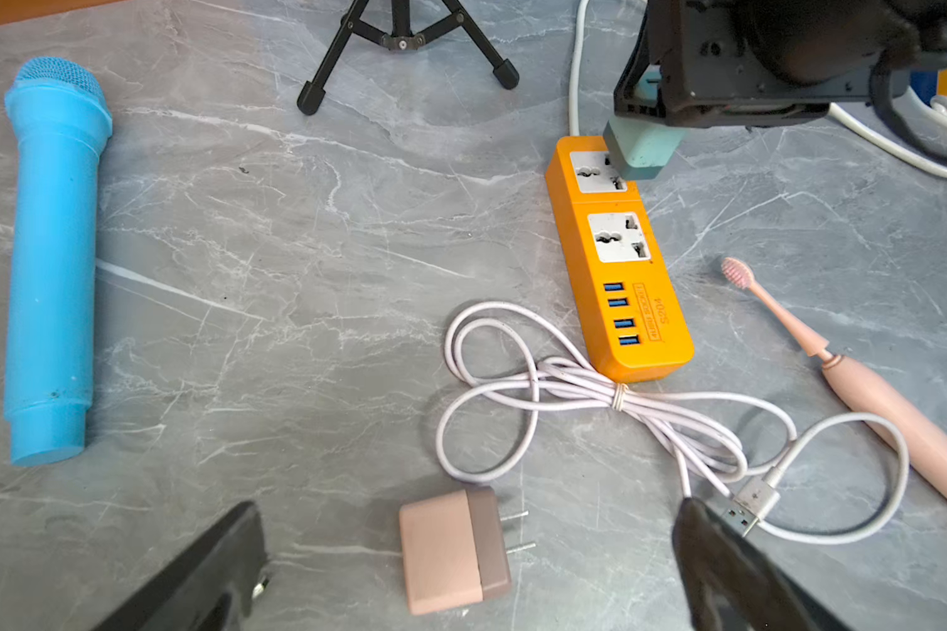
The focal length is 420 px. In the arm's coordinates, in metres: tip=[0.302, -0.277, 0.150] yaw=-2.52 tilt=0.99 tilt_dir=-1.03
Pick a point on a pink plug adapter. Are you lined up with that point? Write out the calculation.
Pink plug adapter: at (449, 559)
Spot straight below the gripper: (442, 530)
Offset right in the picture ≈ 0.003 m
Offset up in the picture ≈ -0.010 m
Picture right, in the arm's axes = (cos(yaw), sin(yaw)) = (cos(-2.52), sin(-2.52)) = (-0.813, -0.582)
Picture up, in the arm's axes = (-sin(yaw), cos(yaw)) = (0.582, -0.813)
Move = offset right · picture right + offset up · picture up = 0.003 · (-0.813, -0.582) + (-0.010) · (0.582, -0.813) = (-0.008, 0.006) m
Target = tip + move = (0.302, -0.277) + (-0.008, 0.006) = (0.294, -0.271) m
Length of the move = √((-0.008)² + 0.006²) = 0.010 m
Lined up (within 0.02 m)? 0.010 < 0.02, so yes
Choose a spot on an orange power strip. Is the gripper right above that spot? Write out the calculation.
Orange power strip: at (618, 305)
Spot straight below the gripper: (442, 530)
Offset right in the picture ≈ 0.099 m
Offset up in the picture ≈ 0.107 m
Picture right, in the arm's axes = (cos(yaw), sin(yaw)) = (cos(-2.52), sin(-2.52)) = (-0.813, -0.582)
Picture up, in the arm's axes = (-sin(yaw), cos(yaw)) = (0.582, -0.813)
Move = offset right · picture right + offset up · picture up = 0.099 · (-0.813, -0.582) + 0.107 · (0.582, -0.813) = (-0.018, -0.145) m
Target = tip + move = (0.302, -0.277) + (-0.018, -0.145) = (0.284, -0.422) m
Length of the move = √((-0.018)² + (-0.145)²) = 0.146 m
Lined up (within 0.02 m)? 0.146 ≥ 0.02, so no
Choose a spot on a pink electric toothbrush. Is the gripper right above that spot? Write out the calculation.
Pink electric toothbrush: at (925, 448)
Spot straight below the gripper: (442, 530)
Offset right in the picture ≈ 0.272 m
Offset up in the picture ≈ 0.036 m
Picture right, in the arm's axes = (cos(yaw), sin(yaw)) = (cos(-2.52), sin(-2.52)) = (-0.813, -0.582)
Picture up, in the arm's axes = (-sin(yaw), cos(yaw)) = (0.582, -0.813)
Move = offset right · picture right + offset up · picture up = 0.272 · (-0.813, -0.582) + 0.036 · (0.582, -0.813) = (-0.200, -0.188) m
Target = tip + move = (0.302, -0.277) + (-0.200, -0.188) = (0.102, -0.465) m
Length of the move = √((-0.200)² + (-0.188)²) = 0.274 m
Lined up (within 0.02 m)? 0.274 ≥ 0.02, so no
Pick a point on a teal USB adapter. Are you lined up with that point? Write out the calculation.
Teal USB adapter: at (642, 145)
Spot straight below the gripper: (442, 530)
Offset right in the picture ≈ 0.105 m
Offset up in the picture ≈ 0.179 m
Picture right, in the arm's axes = (cos(yaw), sin(yaw)) = (cos(-2.52), sin(-2.52)) = (-0.813, -0.582)
Picture up, in the arm's axes = (-sin(yaw), cos(yaw)) = (0.582, -0.813)
Move = offset right · picture right + offset up · picture up = 0.105 · (-0.813, -0.582) + 0.179 · (0.582, -0.813) = (0.019, -0.207) m
Target = tip + move = (0.302, -0.277) + (0.019, -0.207) = (0.321, -0.484) m
Length of the move = √(0.019² + (-0.207)²) = 0.208 m
Lined up (within 0.02 m)? 0.208 ≥ 0.02, so no
